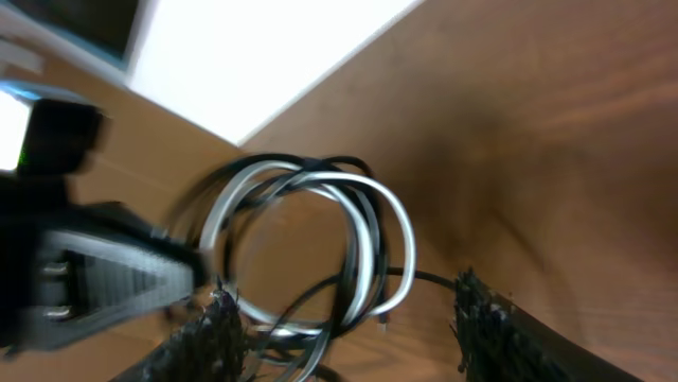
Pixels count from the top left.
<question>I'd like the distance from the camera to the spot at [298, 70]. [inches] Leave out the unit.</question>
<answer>30.0</answer>
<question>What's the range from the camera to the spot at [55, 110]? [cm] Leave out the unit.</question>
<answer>17.1</answer>
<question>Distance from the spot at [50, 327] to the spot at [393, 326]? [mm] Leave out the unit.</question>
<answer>246</answer>
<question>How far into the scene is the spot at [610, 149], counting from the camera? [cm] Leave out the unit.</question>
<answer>22.9</answer>
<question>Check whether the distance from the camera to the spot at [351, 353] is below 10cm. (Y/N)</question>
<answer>N.</answer>
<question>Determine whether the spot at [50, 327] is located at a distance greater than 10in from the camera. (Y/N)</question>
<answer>N.</answer>
